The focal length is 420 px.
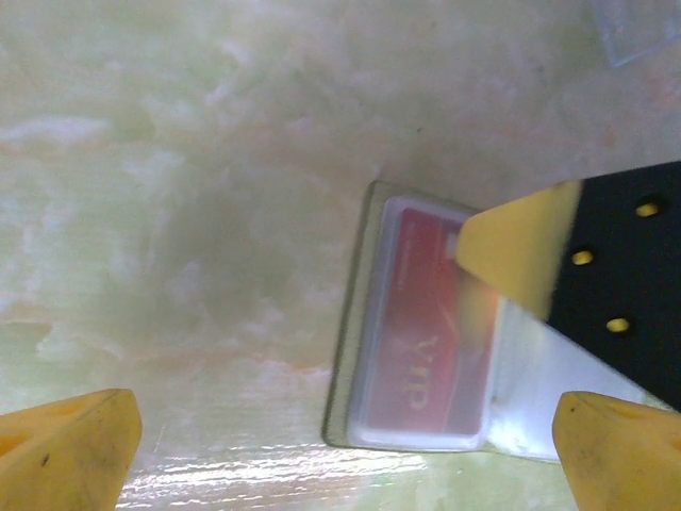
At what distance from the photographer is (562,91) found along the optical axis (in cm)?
21.0

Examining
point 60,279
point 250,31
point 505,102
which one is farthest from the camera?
point 505,102

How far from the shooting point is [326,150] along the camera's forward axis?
163mm

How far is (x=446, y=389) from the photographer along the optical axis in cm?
17.4

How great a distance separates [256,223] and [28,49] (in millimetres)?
87

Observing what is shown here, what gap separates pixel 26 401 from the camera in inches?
4.99

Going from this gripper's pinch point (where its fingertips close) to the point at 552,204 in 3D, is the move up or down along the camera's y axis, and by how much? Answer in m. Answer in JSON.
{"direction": "up", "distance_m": 0.042}

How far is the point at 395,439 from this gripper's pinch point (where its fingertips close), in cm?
8.2

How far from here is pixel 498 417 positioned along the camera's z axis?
7.28 inches

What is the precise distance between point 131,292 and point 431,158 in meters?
0.129

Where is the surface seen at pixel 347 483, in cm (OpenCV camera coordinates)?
(0.3, 9.1, 16.5)

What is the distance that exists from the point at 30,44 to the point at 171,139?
4.8 centimetres

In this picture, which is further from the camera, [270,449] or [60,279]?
[270,449]

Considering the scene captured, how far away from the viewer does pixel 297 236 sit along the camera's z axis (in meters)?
0.158

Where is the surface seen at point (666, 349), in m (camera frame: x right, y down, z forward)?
(0.071, 0.021, 0.090)

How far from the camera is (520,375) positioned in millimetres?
194

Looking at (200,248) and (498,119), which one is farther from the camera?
(498,119)

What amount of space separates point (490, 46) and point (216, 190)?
14.3 centimetres

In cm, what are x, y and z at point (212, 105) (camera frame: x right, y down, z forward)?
(-4.5, -5.3, 14.7)

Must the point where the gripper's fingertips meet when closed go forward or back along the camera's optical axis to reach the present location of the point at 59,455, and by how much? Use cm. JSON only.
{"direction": "back", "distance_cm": 2.5}

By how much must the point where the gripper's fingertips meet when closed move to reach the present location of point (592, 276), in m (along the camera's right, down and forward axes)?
(0.058, -0.025, 0.002)

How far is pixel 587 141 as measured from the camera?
0.710ft

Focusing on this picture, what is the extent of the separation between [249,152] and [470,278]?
0.340ft

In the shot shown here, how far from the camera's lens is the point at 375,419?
0.533 feet

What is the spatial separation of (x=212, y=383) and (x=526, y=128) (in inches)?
7.09

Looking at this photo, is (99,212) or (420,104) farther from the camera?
(420,104)

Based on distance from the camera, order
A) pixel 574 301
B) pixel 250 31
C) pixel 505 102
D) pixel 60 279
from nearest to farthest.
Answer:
pixel 574 301
pixel 60 279
pixel 250 31
pixel 505 102
